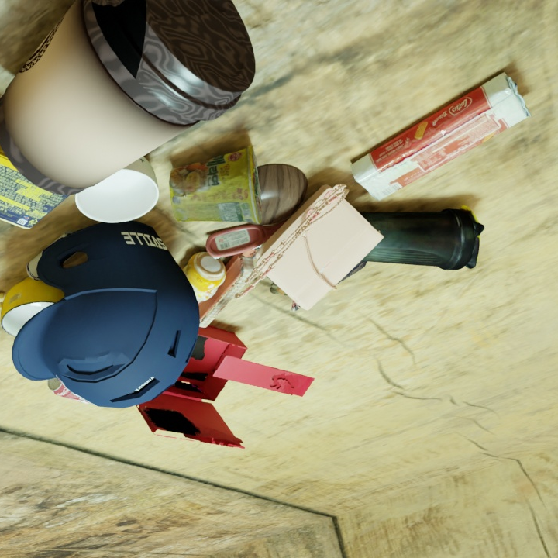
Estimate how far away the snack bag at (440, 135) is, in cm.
93.6
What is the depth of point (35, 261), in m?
1.00
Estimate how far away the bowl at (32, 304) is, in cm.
108.2
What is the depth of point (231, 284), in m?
1.12
